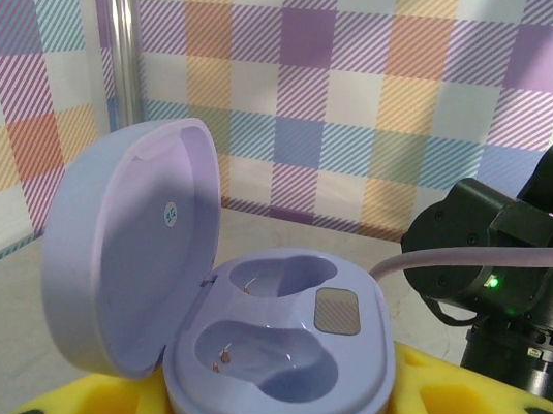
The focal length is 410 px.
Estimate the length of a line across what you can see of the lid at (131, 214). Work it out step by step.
Actual span: about 4.0 cm
Edges: (116, 373), (141, 123)
Span in the image = sqrt((141 - 116)^2 + (373 - 123)^2) = 251 px
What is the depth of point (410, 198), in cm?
71.6
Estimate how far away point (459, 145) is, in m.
0.658
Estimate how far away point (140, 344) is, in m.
0.070
